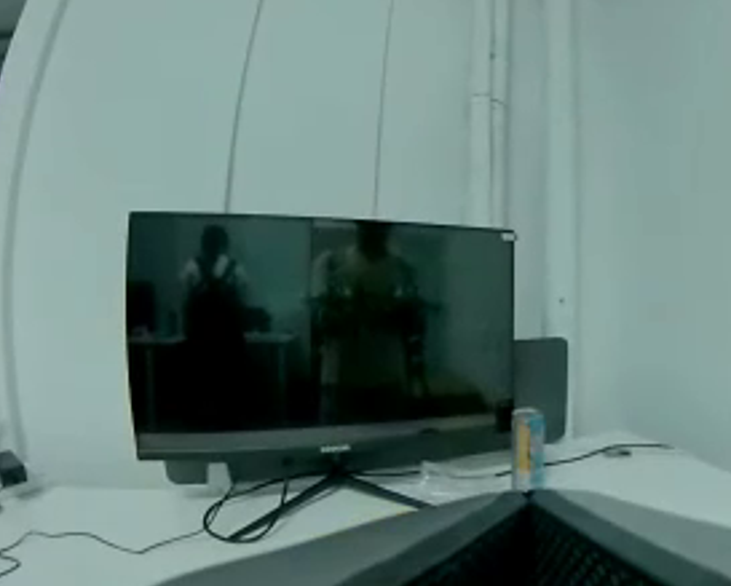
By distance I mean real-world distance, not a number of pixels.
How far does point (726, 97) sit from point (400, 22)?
0.76 metres

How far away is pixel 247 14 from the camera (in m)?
0.82

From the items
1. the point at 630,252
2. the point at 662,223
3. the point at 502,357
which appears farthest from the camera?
the point at 630,252

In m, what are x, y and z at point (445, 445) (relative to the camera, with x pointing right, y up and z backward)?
(0.144, -0.300, -0.757)

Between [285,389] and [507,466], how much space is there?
1.451ft

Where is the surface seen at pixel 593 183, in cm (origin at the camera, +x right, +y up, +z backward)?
(56.3, 28.7, -88.8)

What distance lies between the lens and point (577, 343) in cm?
85.2

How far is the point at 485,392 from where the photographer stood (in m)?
0.65

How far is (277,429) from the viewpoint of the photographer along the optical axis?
24.57 inches

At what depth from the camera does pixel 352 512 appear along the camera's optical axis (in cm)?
62.2

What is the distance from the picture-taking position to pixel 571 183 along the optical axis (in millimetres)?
824

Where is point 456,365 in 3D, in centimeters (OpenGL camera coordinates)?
(14.4, -12.0, -64.6)

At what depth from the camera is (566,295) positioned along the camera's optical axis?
815 millimetres

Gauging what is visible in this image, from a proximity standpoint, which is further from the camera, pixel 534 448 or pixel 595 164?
pixel 595 164

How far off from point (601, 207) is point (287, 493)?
3.100ft

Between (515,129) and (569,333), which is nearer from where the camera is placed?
(569,333)

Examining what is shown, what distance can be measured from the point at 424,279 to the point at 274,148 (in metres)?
0.44

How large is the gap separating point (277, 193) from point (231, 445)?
47.9 centimetres

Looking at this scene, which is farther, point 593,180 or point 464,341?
point 593,180

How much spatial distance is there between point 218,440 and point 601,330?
864 mm

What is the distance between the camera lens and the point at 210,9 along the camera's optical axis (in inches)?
31.67

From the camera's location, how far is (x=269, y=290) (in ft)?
2.03

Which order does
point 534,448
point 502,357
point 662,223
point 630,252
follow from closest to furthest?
1. point 534,448
2. point 502,357
3. point 662,223
4. point 630,252
